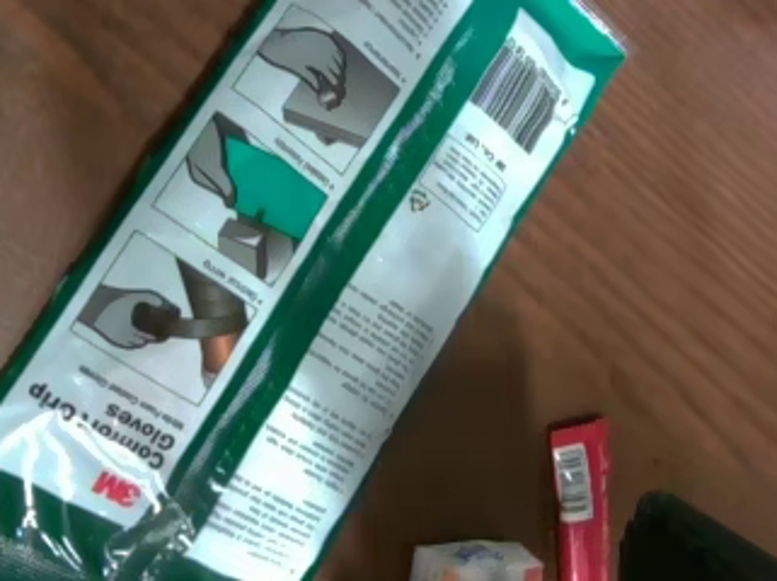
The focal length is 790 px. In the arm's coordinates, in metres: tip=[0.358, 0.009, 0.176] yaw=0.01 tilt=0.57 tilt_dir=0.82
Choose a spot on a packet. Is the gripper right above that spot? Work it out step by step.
Packet: at (177, 429)
Spot straight below the gripper: (92, 328)
Offset right in the picture ≈ 0.029 m
Offset up in the picture ≈ -0.035 m
Picture right, in the arm's axes = (cos(yaw), sin(yaw)) = (cos(0.01), sin(0.01)) = (1.000, 0.010)
Picture up, in the arm's axes = (-sin(yaw), cos(yaw)) = (-0.010, 1.000)
Move = offset right × picture right + offset up × picture up = 0.029 × (1.000, 0.010) + (-0.035) × (-0.010, 1.000) = (0.029, -0.035) m
New position = tip + move = (0.358, 0.009) + (0.029, -0.035) = (0.387, -0.026) m
Length of the move = √(0.029² + (-0.035)²) = 0.045 m
Lined up (within 0.02 m)? 0.045 ≥ 0.02, so no
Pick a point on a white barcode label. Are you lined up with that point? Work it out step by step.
White barcode label: at (572, 461)
Spot straight below the gripper: (92, 328)
Offset right in the picture ≈ 0.203 m
Offset up in the picture ≈ -0.068 m
Picture right, in the arm's axes = (cos(yaw), sin(yaw)) = (cos(0.01), sin(0.01)) = (1.000, 0.010)
Picture up, in the arm's axes = (-sin(yaw), cos(yaw)) = (-0.010, 1.000)
Move = offset right × picture right + offset up × picture up = 0.203 × (1.000, 0.010) + (-0.068) × (-0.010, 1.000) = (0.204, -0.066) m
New position = tip + move = (0.358, 0.009) + (0.204, -0.066) = (0.562, -0.057) m
Length of the move = √(0.204² + (-0.066)²) = 0.214 m
Lined up (within 0.02 m)? 0.214 ≥ 0.02, so no
